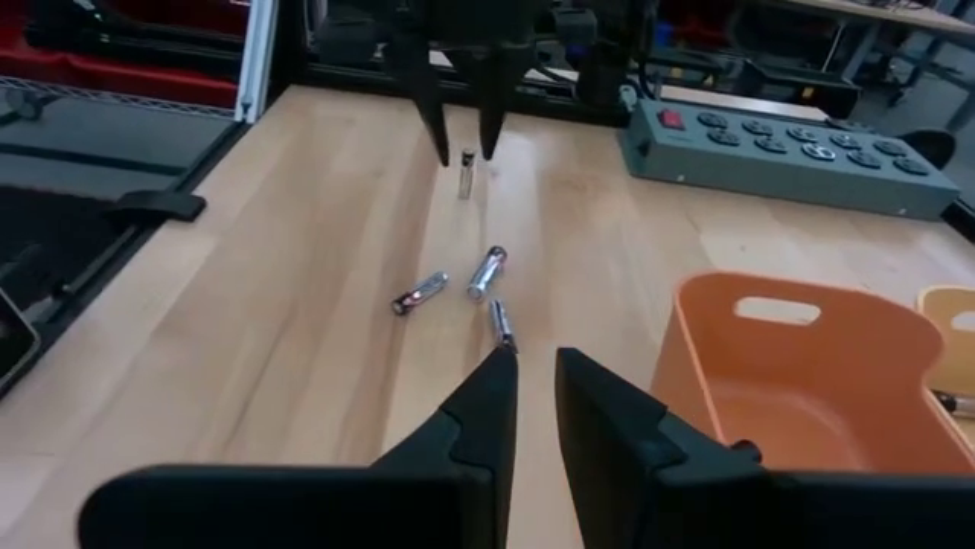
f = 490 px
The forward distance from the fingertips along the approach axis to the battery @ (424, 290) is 20.5 cm.
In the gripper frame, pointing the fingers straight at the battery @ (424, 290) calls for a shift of 5.4 cm to the left and 6.6 cm down.
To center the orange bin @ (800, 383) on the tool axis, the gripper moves 16.8 cm to the right and 10.1 cm down.
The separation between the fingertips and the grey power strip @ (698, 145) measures 44.2 cm.
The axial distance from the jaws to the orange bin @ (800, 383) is 14.7 cm.
